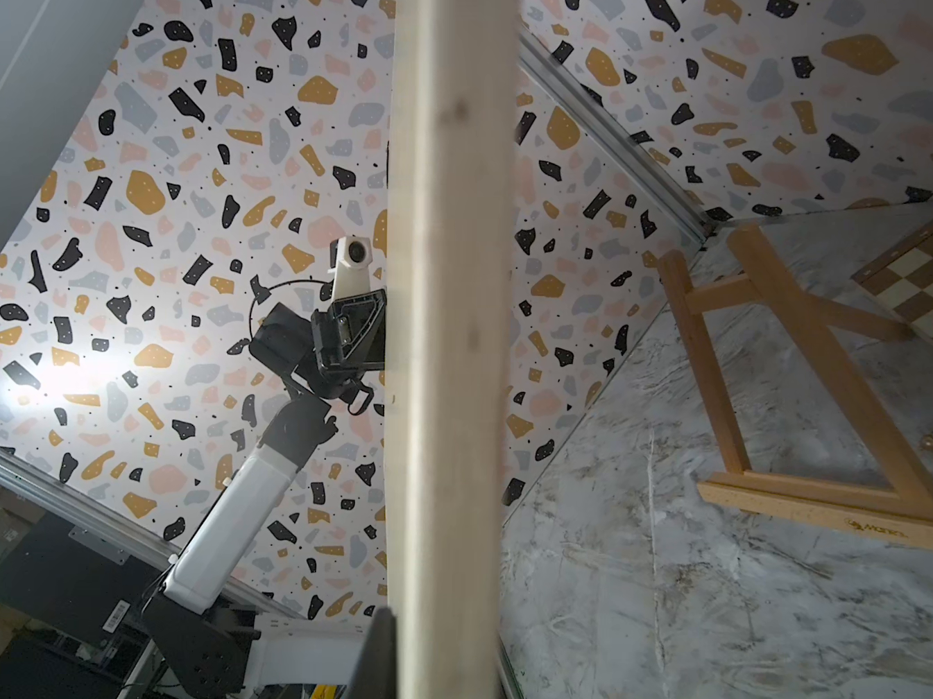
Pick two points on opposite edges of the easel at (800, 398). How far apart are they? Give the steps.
True span: about 24.0 cm
Opposite edges: (744, 226), (844, 530)
Apparent span = sqrt((844 - 744)^2 + (530 - 226)^2) = 320 px
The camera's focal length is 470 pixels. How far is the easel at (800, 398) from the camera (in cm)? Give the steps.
Depth = focal length * true span / apparent span = 470 * 24.0 / 320 = 35.2 cm
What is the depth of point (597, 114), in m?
0.78
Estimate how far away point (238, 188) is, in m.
0.78
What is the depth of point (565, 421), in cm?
90.7
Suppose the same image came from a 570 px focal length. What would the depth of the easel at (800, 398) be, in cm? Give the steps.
Depth = focal length * true span / apparent span = 570 * 24.0 / 320 = 42.8 cm
